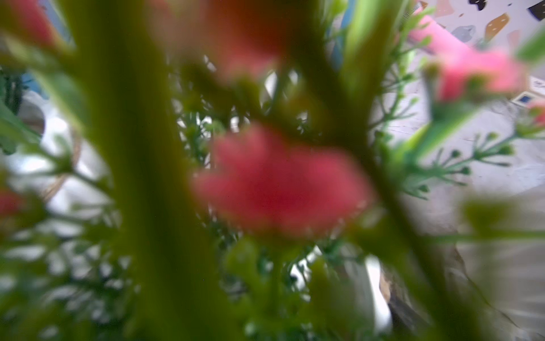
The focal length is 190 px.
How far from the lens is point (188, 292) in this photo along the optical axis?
1.51 inches

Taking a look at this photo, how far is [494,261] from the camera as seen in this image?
0.527ft

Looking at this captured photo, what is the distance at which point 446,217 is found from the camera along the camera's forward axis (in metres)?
0.178

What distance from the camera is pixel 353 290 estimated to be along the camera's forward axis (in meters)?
0.083

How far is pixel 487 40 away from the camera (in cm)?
37.7

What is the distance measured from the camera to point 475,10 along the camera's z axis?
36.9 cm

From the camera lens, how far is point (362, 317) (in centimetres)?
7.5

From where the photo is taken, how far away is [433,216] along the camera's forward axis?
0.177 m
